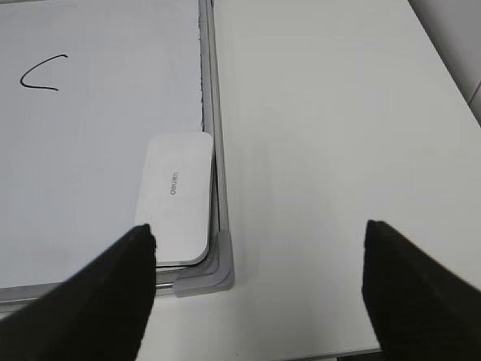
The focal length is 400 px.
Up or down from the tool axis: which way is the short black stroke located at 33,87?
down
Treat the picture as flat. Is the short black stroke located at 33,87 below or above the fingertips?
above
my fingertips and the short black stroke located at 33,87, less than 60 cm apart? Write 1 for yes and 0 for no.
1
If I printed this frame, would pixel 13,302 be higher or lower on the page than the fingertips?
lower
